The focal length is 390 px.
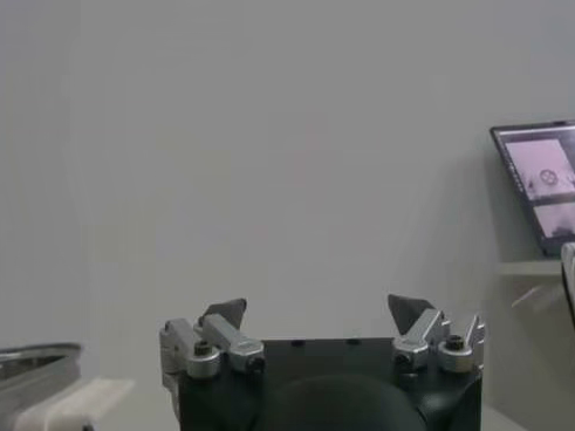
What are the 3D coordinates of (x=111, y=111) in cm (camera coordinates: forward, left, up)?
(64.5, 28.6, 16.9)

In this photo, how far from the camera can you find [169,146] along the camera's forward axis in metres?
0.644

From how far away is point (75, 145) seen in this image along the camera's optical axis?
24.90 inches

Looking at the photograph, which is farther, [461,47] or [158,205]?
[461,47]

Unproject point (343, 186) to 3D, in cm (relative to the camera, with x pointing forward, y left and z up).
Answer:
(66.8, -9.8, 5.0)

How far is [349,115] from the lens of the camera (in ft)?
2.250

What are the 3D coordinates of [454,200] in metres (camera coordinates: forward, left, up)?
(0.685, -0.304, 0.027)

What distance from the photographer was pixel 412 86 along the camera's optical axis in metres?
0.707

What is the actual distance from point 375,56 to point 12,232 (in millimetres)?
673

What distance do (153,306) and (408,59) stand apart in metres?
0.623

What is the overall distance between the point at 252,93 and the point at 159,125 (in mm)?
165

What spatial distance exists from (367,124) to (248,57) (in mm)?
238

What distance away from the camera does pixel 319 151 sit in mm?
672

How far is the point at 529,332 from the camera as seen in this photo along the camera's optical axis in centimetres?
65.0

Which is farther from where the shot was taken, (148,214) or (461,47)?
(461,47)

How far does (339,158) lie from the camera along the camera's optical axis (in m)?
0.673

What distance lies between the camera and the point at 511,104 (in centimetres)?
72.5

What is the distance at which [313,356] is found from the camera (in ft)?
0.522

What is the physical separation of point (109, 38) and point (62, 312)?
0.451 metres

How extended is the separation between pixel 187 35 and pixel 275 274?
0.436 meters

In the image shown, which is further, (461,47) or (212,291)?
(461,47)
